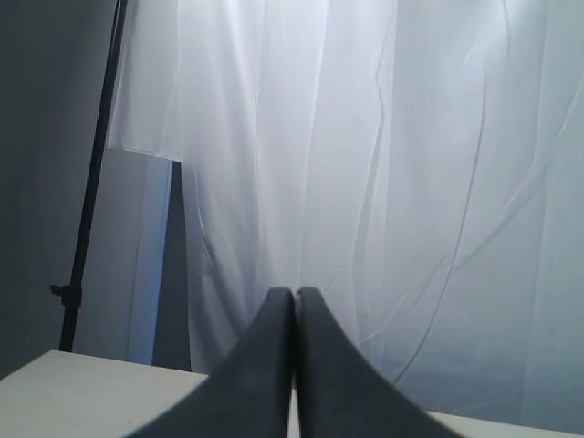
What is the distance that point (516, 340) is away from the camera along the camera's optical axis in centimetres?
78.2

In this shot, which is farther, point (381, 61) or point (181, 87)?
point (181, 87)

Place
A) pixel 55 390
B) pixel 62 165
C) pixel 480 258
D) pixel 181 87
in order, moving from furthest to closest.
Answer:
1. pixel 62 165
2. pixel 181 87
3. pixel 480 258
4. pixel 55 390

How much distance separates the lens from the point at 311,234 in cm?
83.9

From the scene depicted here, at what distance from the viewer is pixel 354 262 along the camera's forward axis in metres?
0.824

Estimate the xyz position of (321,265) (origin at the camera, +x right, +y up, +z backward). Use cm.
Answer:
(5.8, -12.4, -83.6)

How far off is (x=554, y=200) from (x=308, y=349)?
0.810m

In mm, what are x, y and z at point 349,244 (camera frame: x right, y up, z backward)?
(108, -84, -826)

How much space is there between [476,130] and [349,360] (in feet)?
2.584

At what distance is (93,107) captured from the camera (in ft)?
3.297

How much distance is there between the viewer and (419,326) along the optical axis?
2.650 feet

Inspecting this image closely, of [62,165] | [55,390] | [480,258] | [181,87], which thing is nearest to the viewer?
[55,390]

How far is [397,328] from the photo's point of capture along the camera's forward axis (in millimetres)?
815

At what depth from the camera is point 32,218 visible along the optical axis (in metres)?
1.026

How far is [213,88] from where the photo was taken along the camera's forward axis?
871 millimetres

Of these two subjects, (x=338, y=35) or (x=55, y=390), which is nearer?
(x=55, y=390)

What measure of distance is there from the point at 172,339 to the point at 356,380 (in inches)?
40.50

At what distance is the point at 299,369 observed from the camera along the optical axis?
0.096m

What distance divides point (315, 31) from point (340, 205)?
333 millimetres

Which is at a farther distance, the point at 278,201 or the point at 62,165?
the point at 62,165

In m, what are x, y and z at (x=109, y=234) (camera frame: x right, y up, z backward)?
(-0.400, -0.081, -1.000)

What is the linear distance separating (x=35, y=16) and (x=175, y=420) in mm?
1151

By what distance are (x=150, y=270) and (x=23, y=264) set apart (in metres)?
0.281
